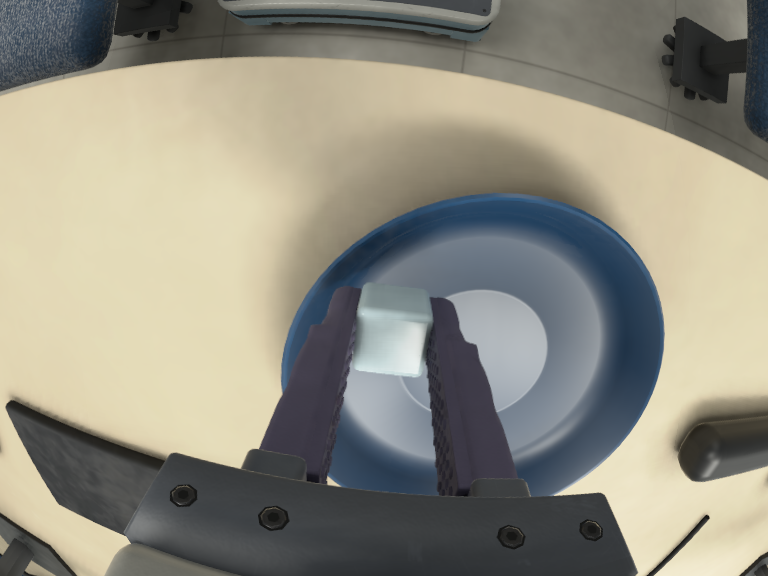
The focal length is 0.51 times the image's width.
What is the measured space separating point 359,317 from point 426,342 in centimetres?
2.6

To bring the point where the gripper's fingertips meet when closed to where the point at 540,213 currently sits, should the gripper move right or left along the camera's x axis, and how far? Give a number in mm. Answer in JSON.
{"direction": "right", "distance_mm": 68}

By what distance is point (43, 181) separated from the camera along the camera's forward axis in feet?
0.673

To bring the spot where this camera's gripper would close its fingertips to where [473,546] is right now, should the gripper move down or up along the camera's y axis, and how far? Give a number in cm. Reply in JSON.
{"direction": "down", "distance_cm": 3.0}

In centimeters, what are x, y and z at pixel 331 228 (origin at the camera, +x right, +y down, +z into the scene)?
(-2.9, -3.3, 21.5)

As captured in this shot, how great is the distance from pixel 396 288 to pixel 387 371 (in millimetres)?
34

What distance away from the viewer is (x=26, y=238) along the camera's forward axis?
0.223m

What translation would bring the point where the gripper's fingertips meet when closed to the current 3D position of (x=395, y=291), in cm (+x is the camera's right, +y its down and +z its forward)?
(0.1, -0.8, -1.3)

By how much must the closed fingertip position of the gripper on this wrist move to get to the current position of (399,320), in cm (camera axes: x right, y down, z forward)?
(0.2, 0.2, -3.0)

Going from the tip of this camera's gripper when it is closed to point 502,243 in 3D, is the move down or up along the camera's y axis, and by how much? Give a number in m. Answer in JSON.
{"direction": "up", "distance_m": 0.033}

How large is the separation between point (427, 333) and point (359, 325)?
0.082 feet

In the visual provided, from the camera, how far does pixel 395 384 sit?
24.3 centimetres

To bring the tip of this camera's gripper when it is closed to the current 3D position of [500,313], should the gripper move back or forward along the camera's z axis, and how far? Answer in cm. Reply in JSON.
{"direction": "forward", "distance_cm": 5.5}

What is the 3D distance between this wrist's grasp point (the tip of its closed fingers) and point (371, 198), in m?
0.071

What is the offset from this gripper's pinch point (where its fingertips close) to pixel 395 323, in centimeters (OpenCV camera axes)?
(0.0, 0.3, -2.9)

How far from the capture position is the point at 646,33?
2.358 feet

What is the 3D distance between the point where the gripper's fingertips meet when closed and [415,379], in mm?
91

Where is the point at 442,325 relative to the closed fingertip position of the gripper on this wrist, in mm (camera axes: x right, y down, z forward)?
(17, 4, -27)

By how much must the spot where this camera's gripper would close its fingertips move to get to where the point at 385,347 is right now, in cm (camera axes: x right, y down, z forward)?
(-0.3, 1.3, -2.5)

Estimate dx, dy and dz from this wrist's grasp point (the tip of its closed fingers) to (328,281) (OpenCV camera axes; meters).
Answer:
(-0.029, -0.012, 0.009)
